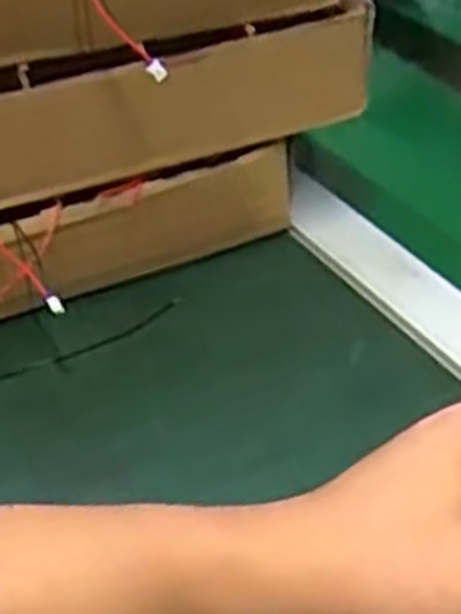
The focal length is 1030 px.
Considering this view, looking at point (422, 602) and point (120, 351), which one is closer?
point (422, 602)

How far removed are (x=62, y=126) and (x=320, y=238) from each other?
0.165 m

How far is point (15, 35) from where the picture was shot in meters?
0.443

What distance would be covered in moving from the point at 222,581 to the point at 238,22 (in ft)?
0.961

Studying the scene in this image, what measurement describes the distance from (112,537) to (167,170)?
0.238 meters

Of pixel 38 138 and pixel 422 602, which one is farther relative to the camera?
pixel 38 138

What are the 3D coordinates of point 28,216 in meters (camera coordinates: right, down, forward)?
(-0.089, -0.039, 0.477)

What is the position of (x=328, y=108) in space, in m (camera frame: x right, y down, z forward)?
(0.050, -0.099, 0.528)

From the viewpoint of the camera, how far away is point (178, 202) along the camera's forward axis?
1.706ft

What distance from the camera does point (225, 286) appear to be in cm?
52.9

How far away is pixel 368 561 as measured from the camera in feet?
0.964

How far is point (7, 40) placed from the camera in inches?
17.42

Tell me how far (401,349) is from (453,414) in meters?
0.164

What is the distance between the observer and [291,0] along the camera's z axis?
1.657 feet

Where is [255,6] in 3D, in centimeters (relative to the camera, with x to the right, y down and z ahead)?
(1.3, -13.9, 49.6)

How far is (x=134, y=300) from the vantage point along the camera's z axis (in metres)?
0.524

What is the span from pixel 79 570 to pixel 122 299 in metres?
0.239

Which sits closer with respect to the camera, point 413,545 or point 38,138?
point 413,545

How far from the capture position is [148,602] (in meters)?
0.298

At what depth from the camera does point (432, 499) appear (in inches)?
12.10
